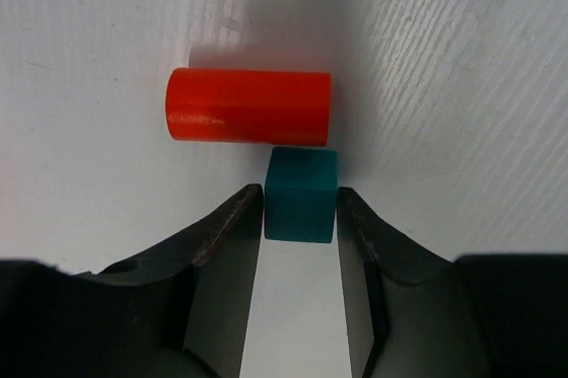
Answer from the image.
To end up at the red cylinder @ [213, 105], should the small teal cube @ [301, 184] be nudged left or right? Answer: left
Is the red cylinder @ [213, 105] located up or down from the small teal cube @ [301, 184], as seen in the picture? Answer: up
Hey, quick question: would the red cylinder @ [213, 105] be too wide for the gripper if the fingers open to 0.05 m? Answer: no
